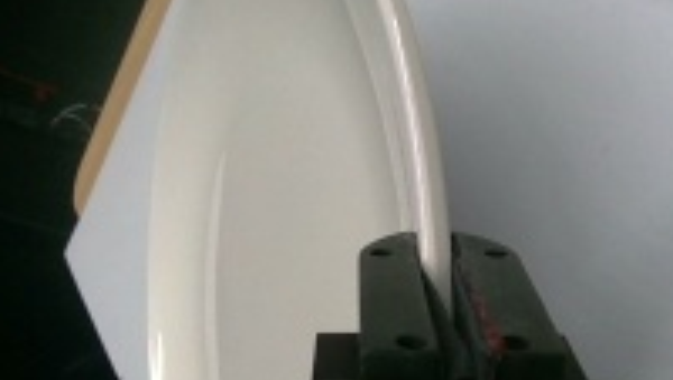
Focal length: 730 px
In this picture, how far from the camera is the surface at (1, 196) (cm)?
Close to 125.5cm.
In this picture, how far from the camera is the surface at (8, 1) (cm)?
Close to 161.7cm.
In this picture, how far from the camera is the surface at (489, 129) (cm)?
Close to 18.6cm.
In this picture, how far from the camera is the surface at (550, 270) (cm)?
Close to 16.0cm.
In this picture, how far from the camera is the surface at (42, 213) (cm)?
Close to 128.5cm.
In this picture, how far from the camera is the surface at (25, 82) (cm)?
Close to 180.0cm.
